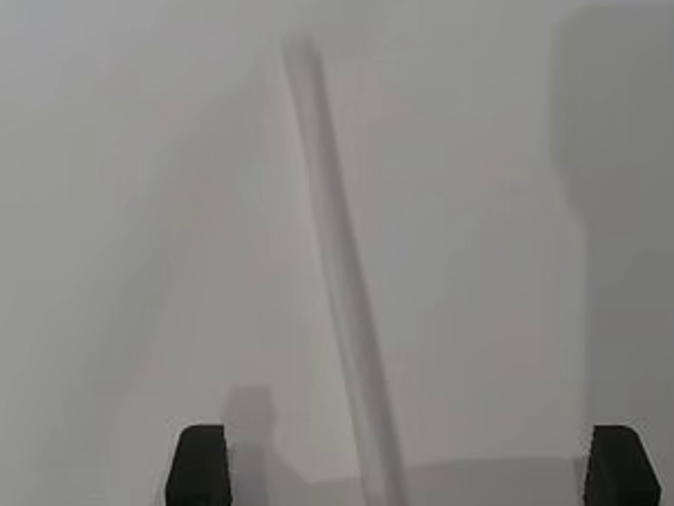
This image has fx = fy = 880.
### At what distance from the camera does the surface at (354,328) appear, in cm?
The depth is 19.9 cm.

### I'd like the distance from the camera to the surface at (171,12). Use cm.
Approximately 26.4 cm.

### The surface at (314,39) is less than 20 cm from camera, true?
No

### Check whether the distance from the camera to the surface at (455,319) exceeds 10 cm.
Yes

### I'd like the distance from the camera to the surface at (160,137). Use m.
The depth is 0.235 m.

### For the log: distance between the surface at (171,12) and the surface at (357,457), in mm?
Looks like 150 mm.

